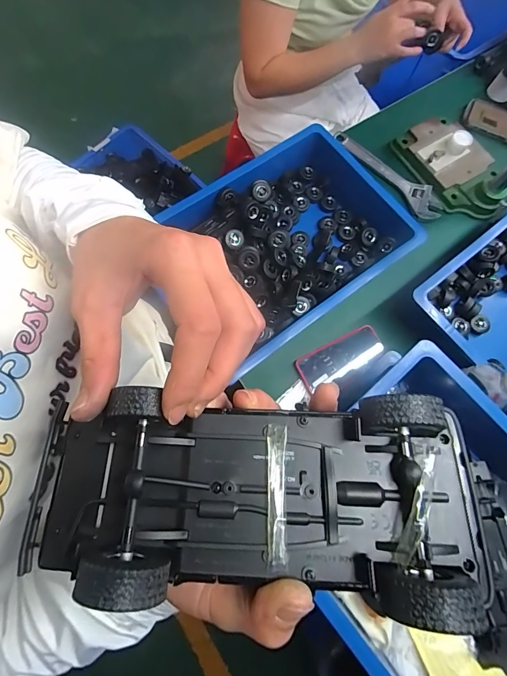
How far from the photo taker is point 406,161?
2.590 feet

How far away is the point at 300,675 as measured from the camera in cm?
130.7

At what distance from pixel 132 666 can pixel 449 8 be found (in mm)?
2032

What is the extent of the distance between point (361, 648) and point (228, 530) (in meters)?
0.352

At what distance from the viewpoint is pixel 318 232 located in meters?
0.734

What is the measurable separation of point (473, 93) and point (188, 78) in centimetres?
146.7

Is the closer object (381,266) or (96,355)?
(96,355)

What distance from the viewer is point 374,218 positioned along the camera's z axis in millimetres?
707

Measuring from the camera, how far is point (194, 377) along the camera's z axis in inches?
6.48

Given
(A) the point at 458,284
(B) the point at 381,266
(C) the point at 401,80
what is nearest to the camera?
(B) the point at 381,266

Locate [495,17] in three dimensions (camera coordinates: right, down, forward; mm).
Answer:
(864, -1163, 1205)

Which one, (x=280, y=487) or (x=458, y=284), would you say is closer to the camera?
(x=280, y=487)

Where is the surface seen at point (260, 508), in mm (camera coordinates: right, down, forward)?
(2, 76, 183)

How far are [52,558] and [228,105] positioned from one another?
1929 millimetres

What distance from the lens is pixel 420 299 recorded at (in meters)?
0.617

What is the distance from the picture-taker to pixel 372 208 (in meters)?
0.700

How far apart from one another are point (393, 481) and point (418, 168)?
2.629 feet

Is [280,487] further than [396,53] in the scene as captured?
No

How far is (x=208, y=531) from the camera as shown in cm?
18.1

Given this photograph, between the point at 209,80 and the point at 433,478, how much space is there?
2062 mm

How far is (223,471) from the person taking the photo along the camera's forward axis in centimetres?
18.9

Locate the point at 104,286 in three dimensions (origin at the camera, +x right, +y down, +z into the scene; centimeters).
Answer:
(-7.9, -3.0, 18.5)

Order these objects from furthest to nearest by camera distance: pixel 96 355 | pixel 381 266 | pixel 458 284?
pixel 458 284 > pixel 381 266 > pixel 96 355
